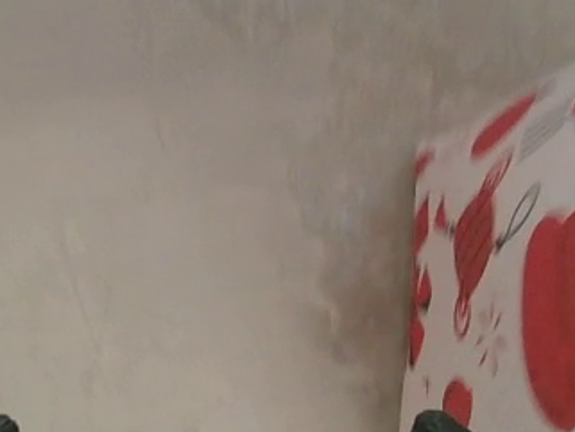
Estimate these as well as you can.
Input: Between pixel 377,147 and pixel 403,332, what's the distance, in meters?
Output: Just about 0.10 m.
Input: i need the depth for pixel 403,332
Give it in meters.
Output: I'd estimate 0.36 m.
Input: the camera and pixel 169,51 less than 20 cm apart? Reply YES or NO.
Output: NO
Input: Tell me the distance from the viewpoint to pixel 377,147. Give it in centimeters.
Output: I'd say 39 cm.
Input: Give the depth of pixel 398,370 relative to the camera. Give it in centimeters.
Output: The depth is 36 cm.
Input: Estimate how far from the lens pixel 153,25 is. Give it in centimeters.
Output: I'd say 38 cm.
